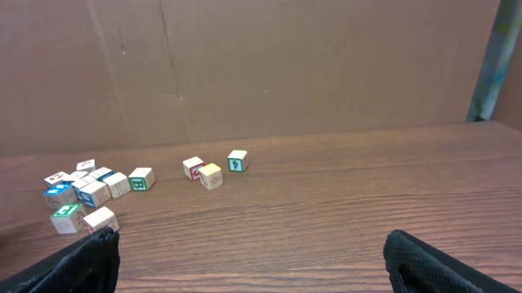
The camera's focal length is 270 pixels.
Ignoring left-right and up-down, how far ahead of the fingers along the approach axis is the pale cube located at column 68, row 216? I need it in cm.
About 22.9 cm along the axis.

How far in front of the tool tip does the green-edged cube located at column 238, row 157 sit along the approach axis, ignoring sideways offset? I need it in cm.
36.4 cm ahead.

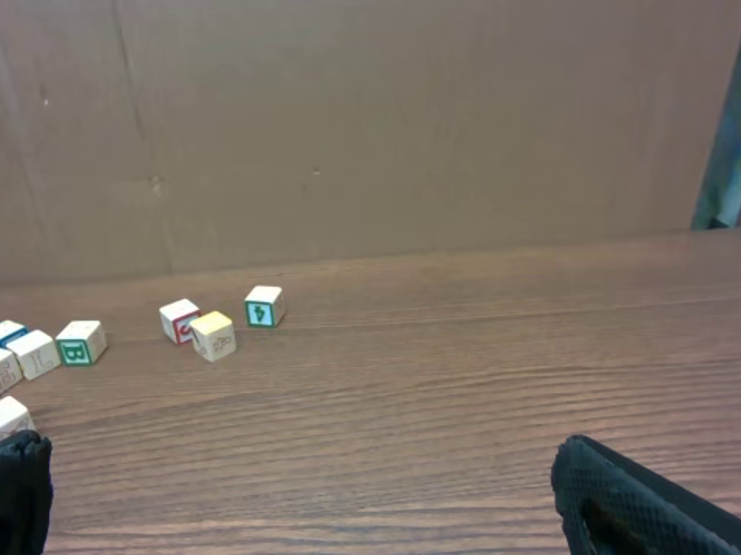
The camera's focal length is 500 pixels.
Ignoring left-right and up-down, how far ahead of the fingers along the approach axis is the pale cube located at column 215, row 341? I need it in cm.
About 31.2 cm along the axis.

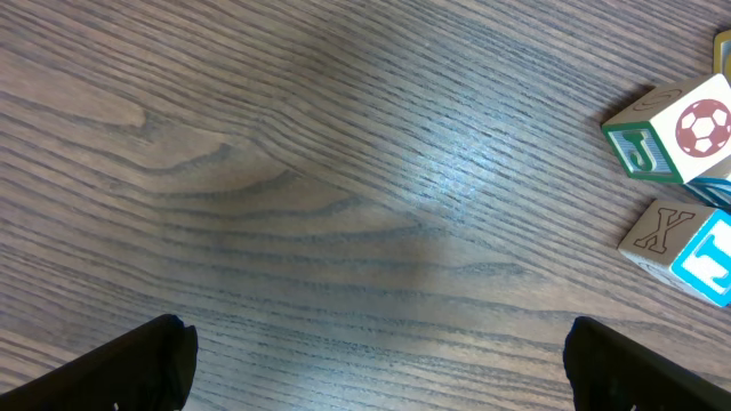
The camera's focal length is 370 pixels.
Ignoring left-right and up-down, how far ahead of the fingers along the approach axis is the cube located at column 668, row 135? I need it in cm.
About 6.4 cm along the axis.

